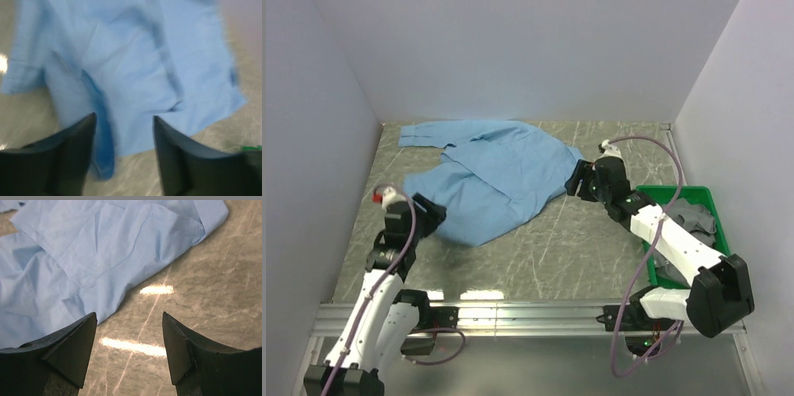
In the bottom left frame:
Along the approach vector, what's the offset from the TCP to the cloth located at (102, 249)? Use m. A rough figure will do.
Around 0.22 meters forward.
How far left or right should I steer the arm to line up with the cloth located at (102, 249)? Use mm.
Looks like 66 millimeters left.
